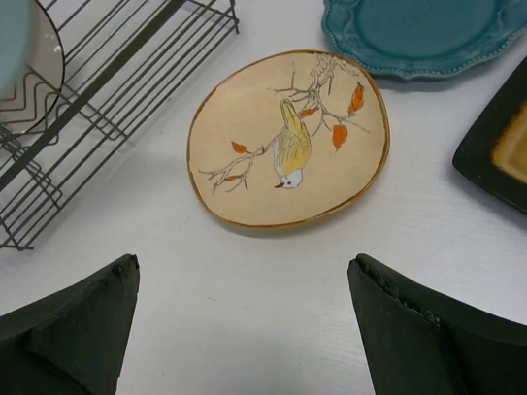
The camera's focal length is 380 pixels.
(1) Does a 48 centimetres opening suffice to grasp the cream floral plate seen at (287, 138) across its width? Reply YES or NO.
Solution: YES
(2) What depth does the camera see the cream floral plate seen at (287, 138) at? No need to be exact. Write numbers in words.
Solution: thirty-seven centimetres
